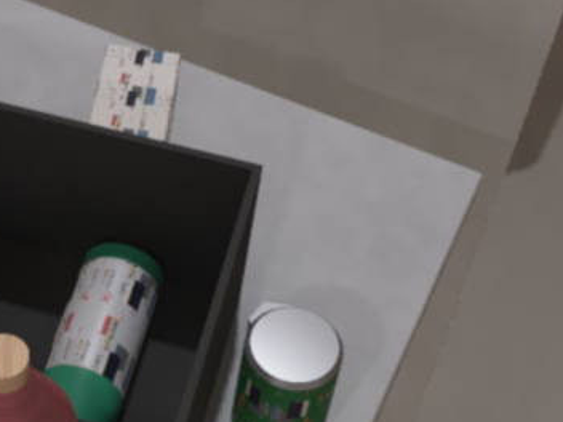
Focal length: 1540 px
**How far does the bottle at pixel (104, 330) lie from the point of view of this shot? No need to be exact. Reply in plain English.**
1.2 meters.

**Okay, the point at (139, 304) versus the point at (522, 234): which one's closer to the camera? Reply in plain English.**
The point at (139, 304) is nearer the lens.

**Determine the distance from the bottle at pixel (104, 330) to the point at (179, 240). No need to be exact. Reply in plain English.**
0.1 meters

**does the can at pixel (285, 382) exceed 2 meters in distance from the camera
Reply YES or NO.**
NO.

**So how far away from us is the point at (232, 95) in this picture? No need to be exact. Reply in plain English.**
1.4 meters, roughly.

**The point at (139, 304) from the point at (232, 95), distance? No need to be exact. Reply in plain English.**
Best guess: 0.3 meters.

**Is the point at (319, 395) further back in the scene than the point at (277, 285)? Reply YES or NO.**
NO.

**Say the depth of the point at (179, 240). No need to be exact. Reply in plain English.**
It's about 1.3 meters away.

